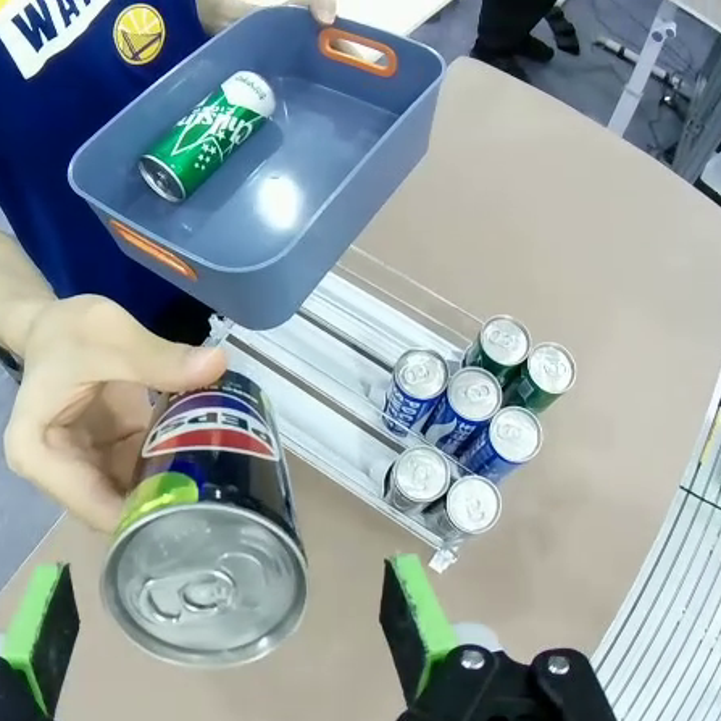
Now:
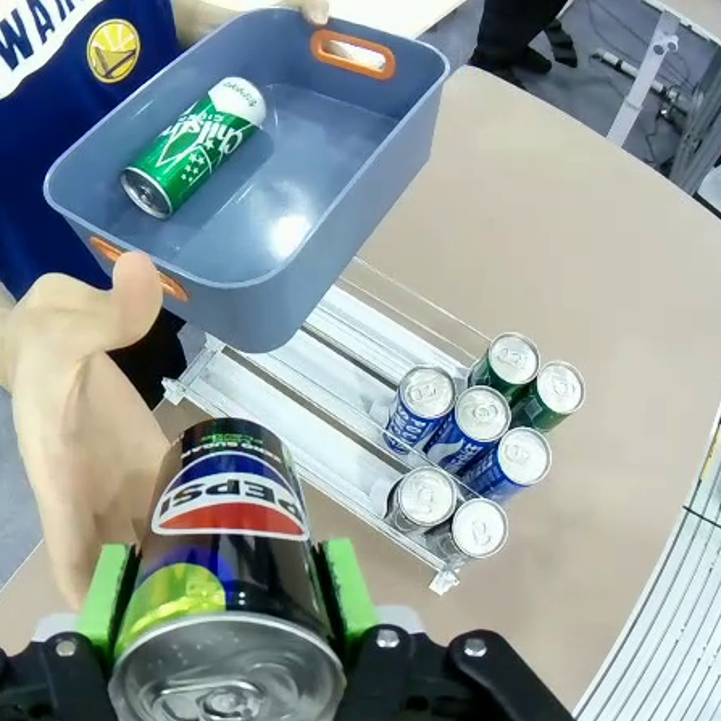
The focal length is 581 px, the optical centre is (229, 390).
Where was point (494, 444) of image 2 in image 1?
[486, 423]
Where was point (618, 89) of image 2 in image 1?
[620, 76]
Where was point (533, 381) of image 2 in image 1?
[524, 362]
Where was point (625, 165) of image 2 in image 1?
[623, 154]
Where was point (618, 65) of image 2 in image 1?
[621, 52]
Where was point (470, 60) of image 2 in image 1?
[471, 51]
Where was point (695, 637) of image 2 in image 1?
[697, 620]
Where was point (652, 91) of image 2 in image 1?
[653, 77]
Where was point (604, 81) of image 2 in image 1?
[606, 68]
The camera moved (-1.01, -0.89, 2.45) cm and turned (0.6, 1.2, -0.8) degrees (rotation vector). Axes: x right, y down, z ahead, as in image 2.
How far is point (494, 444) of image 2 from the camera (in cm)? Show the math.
In image 1: (486, 423)
Lens distortion: too large to triangulate
Depth by eye ≈ 47.9 cm
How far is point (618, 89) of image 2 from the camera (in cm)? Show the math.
In image 1: (620, 76)
Lens distortion: too large to triangulate
Depth by eye ≈ 191.1 cm
